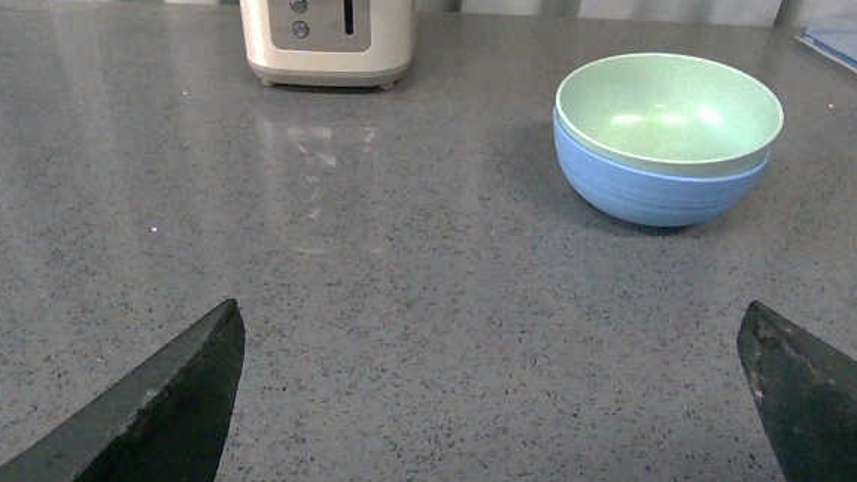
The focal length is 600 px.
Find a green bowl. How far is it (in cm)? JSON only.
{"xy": [671, 114], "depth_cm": 43.7}
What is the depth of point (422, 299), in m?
0.321
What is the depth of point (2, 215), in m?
0.372
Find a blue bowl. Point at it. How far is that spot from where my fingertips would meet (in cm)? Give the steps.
Where the fingertips would meet: pixel (482, 322), depth ≈ 10.2 cm
Blue bowl: pixel (631, 194), depth ≈ 35.2 cm
Ahead = object depth − fingertip depth = 35.2 − 10.2 = 25.0 cm
Right of the fingertips ≈ 11.0 cm
Down from the fingertips ≈ -2.3 cm
Total distance = √(ahead² + right² + down²) = √(25.0² + 11.0² + (-2.3)²) = 27.4 cm
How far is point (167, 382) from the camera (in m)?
0.076
